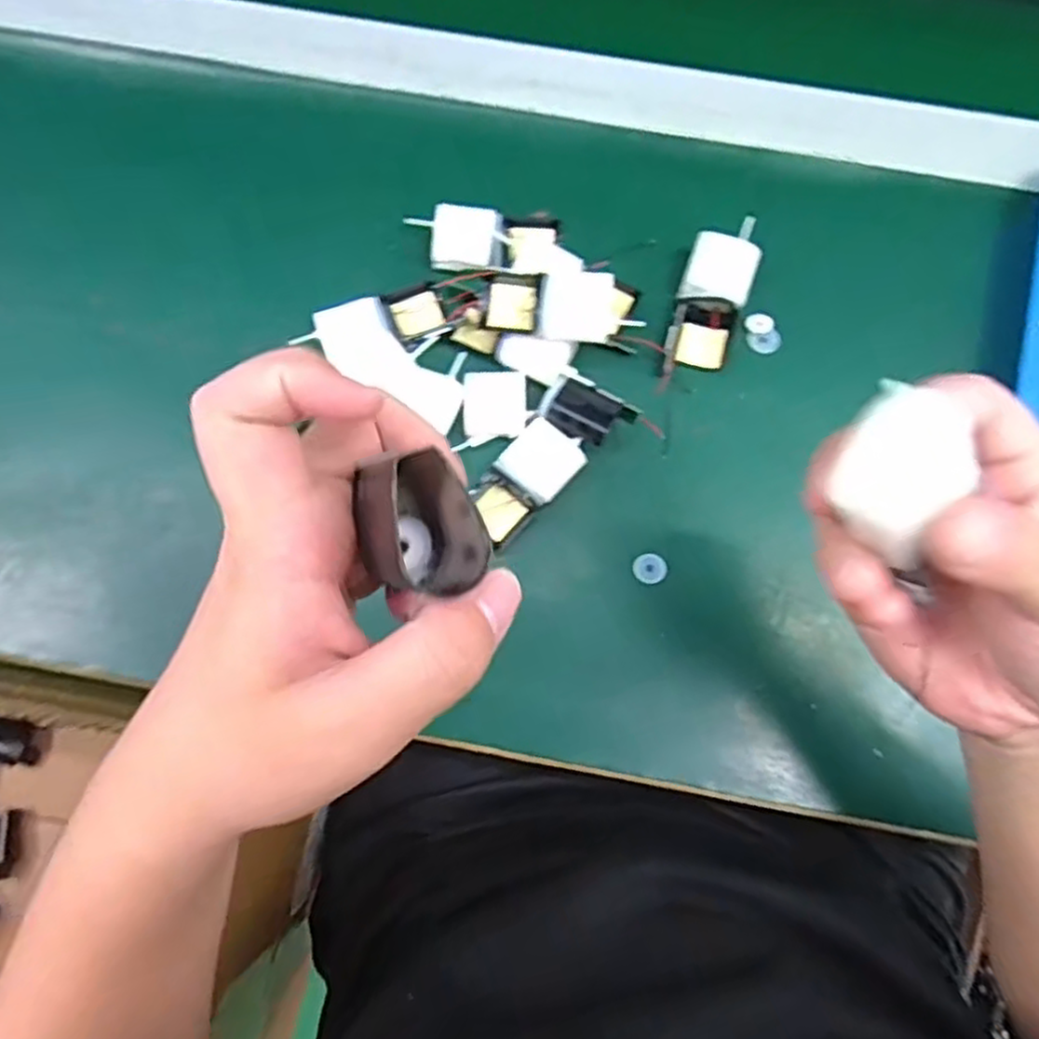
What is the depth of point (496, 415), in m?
0.430
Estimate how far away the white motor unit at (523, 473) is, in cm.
43.2
